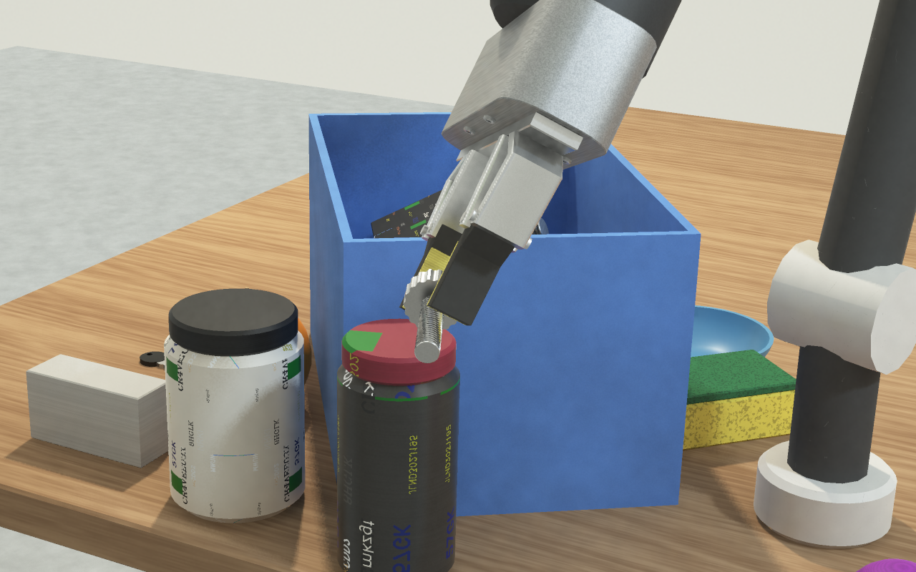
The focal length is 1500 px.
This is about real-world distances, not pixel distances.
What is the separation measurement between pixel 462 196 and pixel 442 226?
15 mm

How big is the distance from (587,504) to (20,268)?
3.381 meters

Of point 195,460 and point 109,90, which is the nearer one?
point 195,460

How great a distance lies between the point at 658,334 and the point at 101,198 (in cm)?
400.0

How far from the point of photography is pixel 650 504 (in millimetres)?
894

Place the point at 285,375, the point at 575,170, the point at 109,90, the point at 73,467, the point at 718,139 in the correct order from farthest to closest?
the point at 109,90 → the point at 718,139 → the point at 575,170 → the point at 73,467 → the point at 285,375

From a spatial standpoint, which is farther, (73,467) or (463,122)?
(73,467)

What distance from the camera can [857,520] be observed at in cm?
84.3

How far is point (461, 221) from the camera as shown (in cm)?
56.4

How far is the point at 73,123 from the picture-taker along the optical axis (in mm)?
5548

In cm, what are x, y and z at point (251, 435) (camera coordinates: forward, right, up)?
(83.9, -11.5, -8.3)

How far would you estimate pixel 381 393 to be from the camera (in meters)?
0.755

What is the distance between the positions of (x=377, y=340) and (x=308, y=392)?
10.92 inches

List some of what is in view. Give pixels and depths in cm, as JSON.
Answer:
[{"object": "block", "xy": [98, 410], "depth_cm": 92.5}, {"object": "jar", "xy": [396, 451], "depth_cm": 76.3}]

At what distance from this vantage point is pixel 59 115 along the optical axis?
5.657 meters

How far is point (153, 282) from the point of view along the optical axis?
4.072ft

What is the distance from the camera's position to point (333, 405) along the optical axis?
92.3 cm

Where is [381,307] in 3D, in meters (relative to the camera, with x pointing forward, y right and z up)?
(0.825, -0.042, -0.012)
